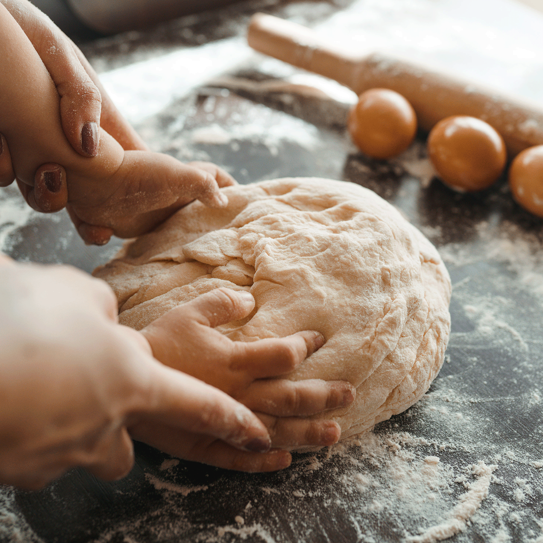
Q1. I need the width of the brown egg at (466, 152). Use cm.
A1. 4.3

